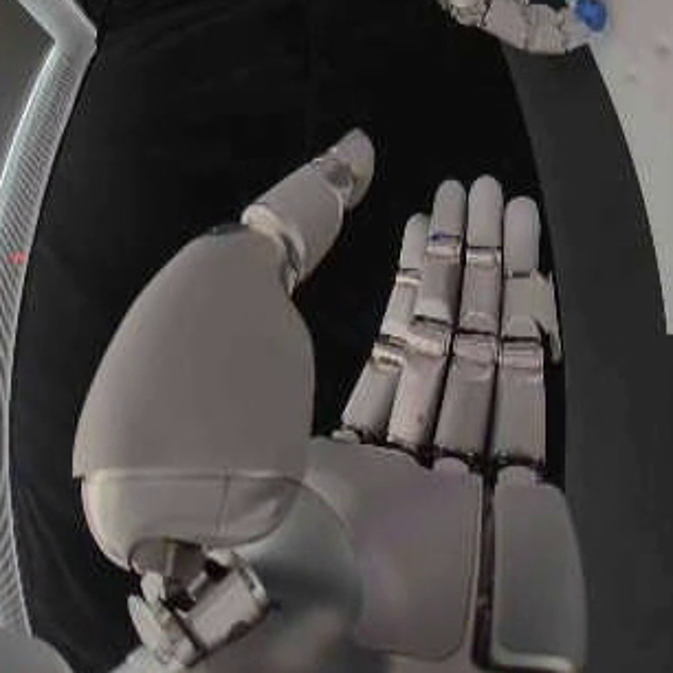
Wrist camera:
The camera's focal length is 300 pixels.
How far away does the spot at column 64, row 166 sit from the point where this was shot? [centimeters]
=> 74.6
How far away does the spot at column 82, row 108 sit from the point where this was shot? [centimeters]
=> 78.6
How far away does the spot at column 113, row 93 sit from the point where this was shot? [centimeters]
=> 76.6
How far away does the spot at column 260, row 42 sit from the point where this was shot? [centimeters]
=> 69.2
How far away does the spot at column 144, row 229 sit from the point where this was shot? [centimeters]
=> 66.4
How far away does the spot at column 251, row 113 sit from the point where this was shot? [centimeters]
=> 66.4
